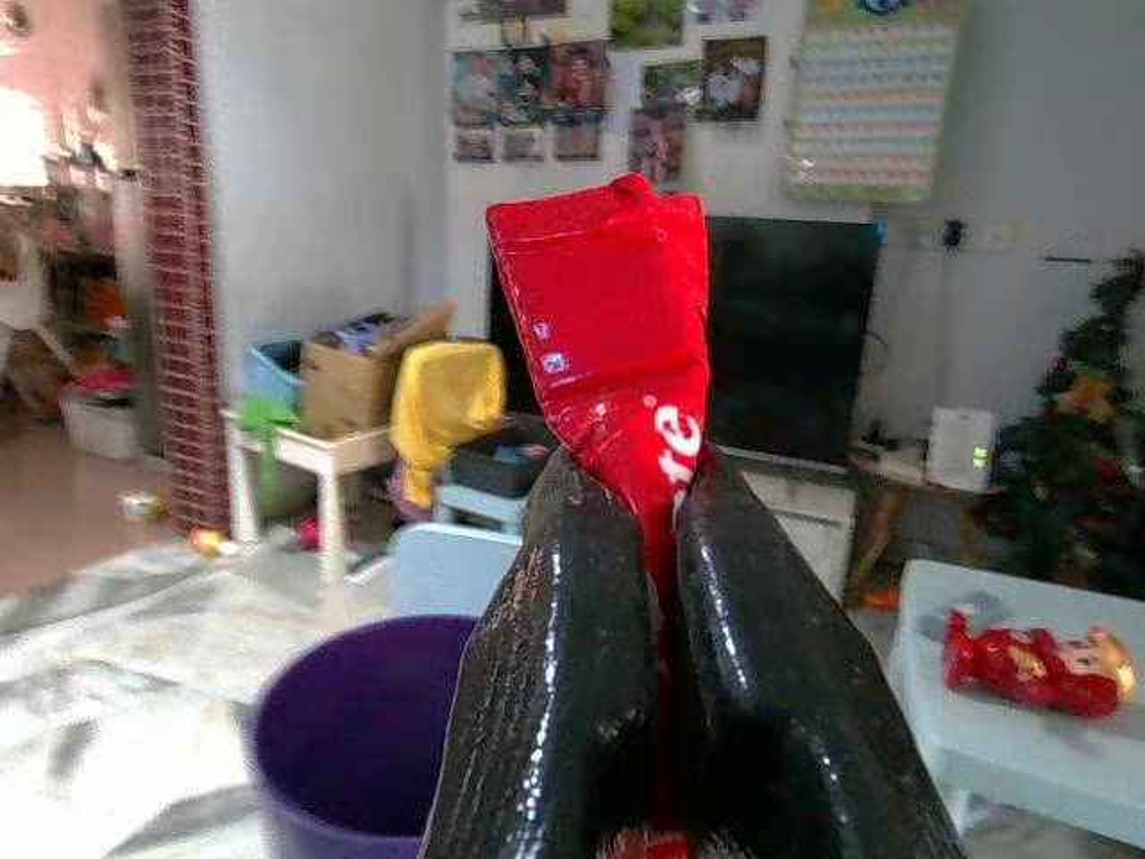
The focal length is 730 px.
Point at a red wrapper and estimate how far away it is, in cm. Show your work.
Location: (618, 330)
Endpoints: (542, 411), (711, 372)
Span in the image = sqrt((711 - 542)^2 + (411 - 372)^2) = 173 px
Real span: about 2.3 cm
Depth = focal length * real span / span in the image = 730 * 2.3 / 173 = 9.7 cm
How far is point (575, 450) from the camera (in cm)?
8.7
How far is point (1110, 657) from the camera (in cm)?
79.6
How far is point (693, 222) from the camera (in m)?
0.11
